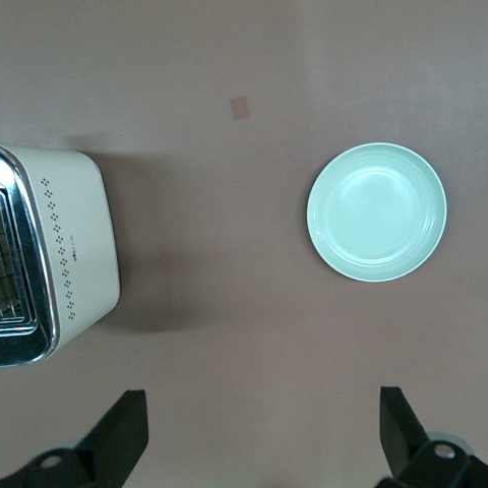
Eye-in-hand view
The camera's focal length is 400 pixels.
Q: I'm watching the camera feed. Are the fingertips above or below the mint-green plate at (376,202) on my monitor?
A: Below.
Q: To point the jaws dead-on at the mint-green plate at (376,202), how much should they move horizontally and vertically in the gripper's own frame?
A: Right by 5.3 inches, up by 3.6 inches.
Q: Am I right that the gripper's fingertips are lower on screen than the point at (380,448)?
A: No.
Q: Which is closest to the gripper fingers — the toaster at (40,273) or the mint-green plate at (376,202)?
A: The toaster.
